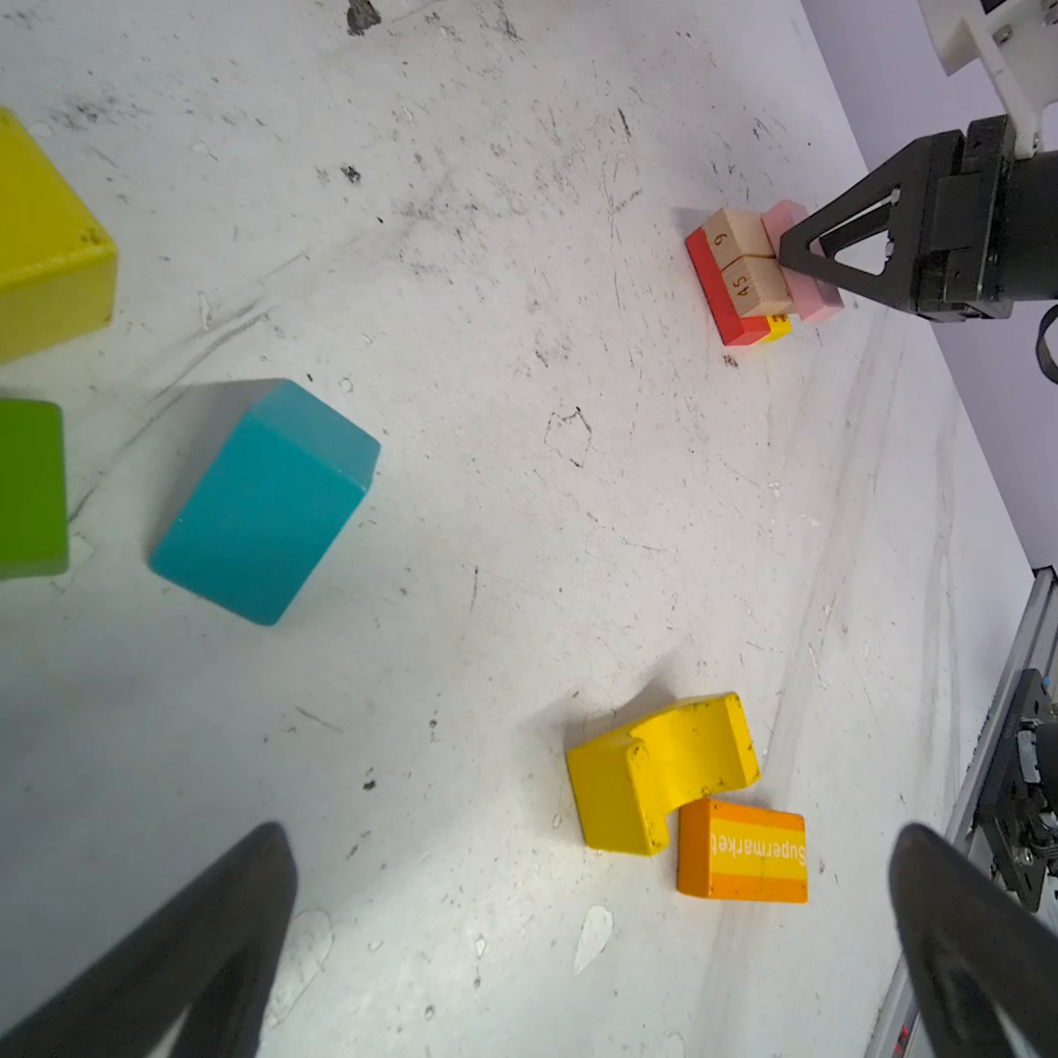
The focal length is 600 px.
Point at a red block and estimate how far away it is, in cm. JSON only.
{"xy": [740, 332], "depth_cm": 31.9}
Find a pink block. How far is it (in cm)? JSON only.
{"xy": [816, 299], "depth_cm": 32.6}
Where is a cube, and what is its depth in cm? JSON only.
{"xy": [281, 490], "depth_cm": 13.5}
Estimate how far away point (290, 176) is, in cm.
18.2
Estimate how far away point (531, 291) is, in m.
0.238
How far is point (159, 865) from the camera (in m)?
0.121
